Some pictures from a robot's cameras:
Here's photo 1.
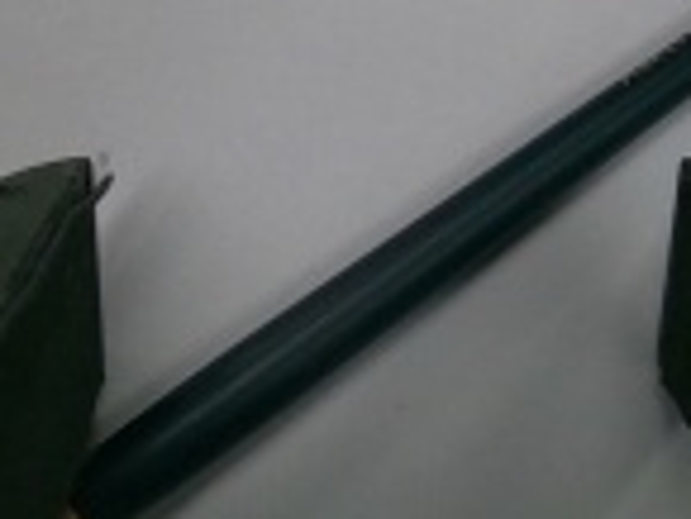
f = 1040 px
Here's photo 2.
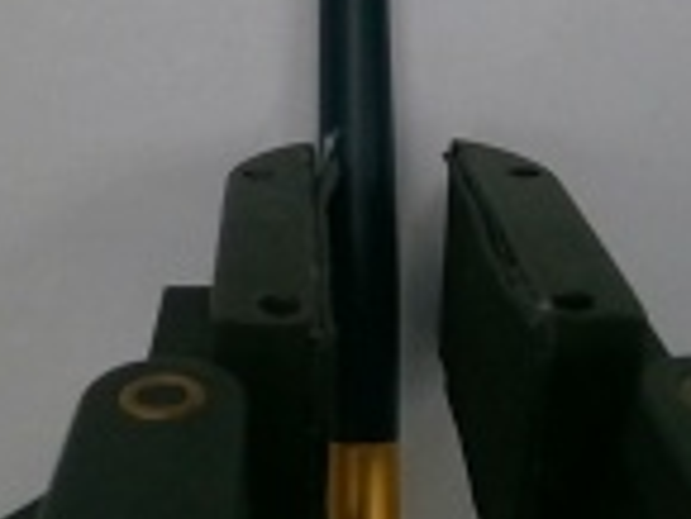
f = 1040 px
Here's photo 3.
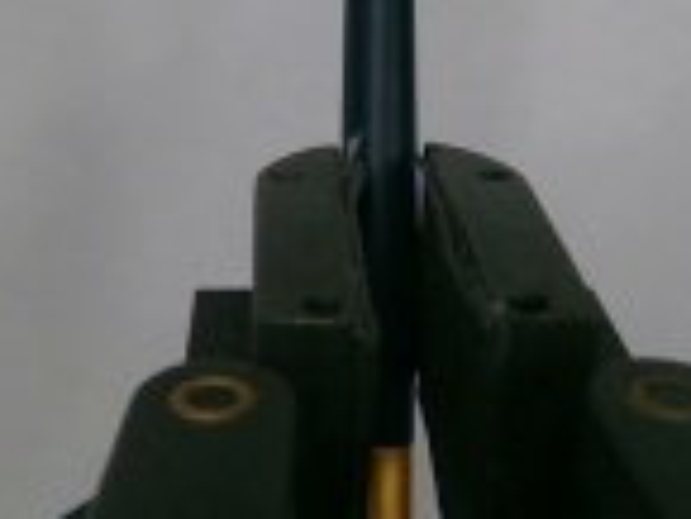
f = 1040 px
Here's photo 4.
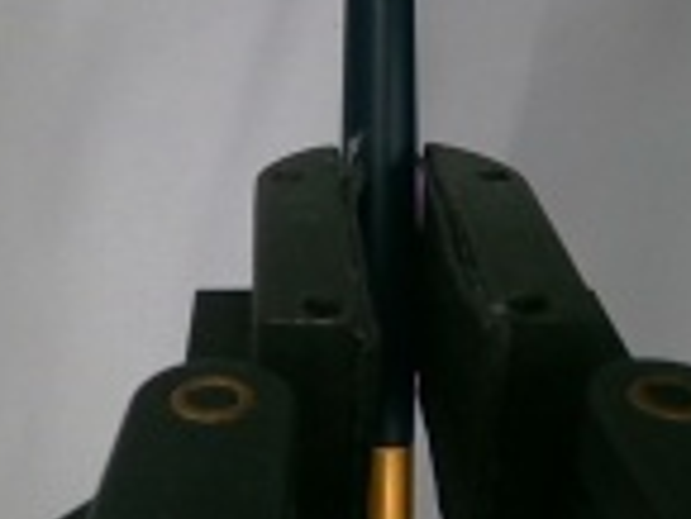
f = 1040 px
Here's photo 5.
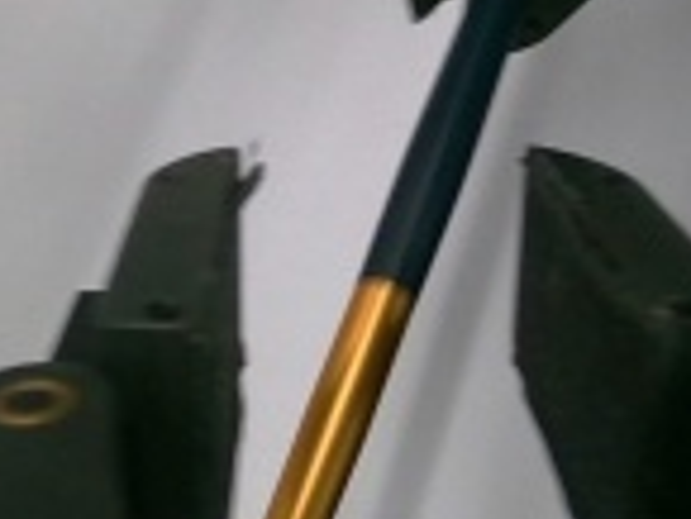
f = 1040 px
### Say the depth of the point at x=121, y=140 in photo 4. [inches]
7.5 inches.

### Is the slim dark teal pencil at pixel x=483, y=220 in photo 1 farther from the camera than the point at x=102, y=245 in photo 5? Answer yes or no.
No.

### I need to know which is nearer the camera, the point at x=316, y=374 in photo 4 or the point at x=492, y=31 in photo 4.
The point at x=316, y=374 in photo 4.

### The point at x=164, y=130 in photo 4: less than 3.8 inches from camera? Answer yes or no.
No.

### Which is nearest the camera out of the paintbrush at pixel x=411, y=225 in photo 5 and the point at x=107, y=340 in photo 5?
The point at x=107, y=340 in photo 5.

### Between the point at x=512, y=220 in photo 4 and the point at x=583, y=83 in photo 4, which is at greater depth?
The point at x=583, y=83 in photo 4.

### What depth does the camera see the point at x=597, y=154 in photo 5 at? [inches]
8.8 inches.

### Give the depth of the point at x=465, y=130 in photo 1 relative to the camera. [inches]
4.6 inches.

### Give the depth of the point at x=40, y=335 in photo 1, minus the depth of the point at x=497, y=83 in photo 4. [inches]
-4.9 inches.

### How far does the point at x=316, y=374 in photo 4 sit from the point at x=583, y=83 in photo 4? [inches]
5.6 inches.

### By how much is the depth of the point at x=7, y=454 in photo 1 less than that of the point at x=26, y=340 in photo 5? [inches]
5.3 inches.

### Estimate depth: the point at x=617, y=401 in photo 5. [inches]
3.3 inches.

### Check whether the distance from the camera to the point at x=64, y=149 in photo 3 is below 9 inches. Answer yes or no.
Yes.

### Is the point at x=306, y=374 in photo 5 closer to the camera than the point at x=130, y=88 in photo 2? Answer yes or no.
No.

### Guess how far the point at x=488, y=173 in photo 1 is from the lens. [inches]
4.5 inches.

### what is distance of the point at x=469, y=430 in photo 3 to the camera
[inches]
3.2 inches.

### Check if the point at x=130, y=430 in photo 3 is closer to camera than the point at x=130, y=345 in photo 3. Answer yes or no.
Yes.

